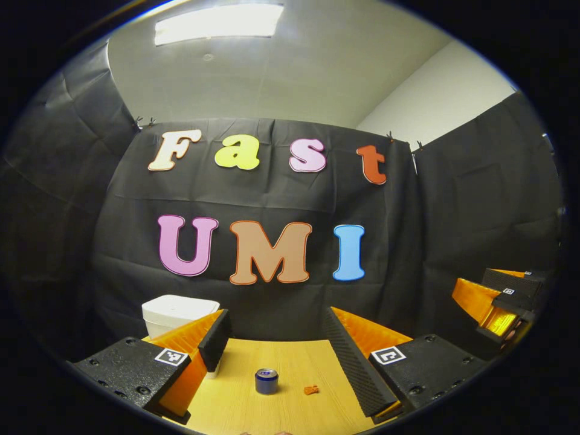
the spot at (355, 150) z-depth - 92.0 cm
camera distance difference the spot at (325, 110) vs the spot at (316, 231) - 111.9 cm
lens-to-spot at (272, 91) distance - 165.8 cm
